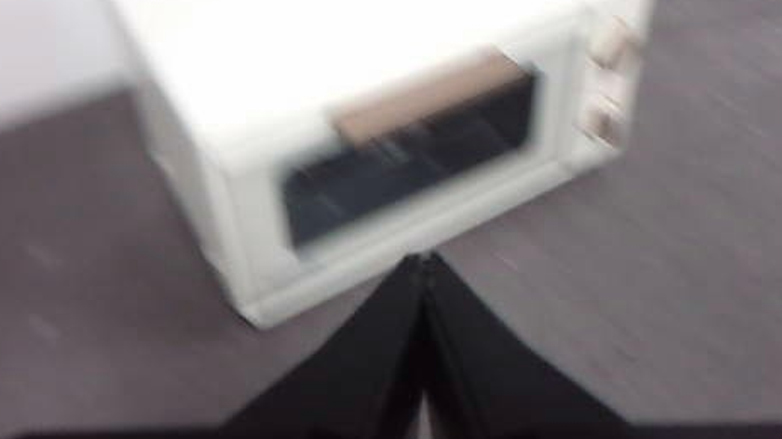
Teleop check — nudging the hand 960mm forward, would it still be short of the oven at (375, 5)?
(1) Yes (2) No
=> (2) No
left/right distance from the fingertips to the oven at (375, 5)
(1) left by 34mm (2) right by 34mm
=> (1) left by 34mm
